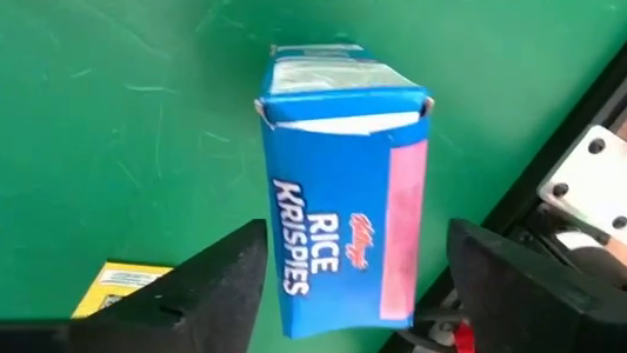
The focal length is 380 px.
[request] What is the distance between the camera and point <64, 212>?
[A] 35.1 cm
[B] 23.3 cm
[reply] B
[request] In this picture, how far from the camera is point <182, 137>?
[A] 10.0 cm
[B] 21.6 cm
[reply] B
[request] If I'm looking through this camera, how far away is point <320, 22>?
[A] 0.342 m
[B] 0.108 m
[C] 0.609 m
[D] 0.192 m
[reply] D
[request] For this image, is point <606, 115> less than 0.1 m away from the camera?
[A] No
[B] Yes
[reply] A
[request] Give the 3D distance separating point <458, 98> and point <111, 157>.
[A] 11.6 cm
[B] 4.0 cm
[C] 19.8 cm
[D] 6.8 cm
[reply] C
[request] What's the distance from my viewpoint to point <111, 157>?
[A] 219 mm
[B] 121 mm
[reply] A
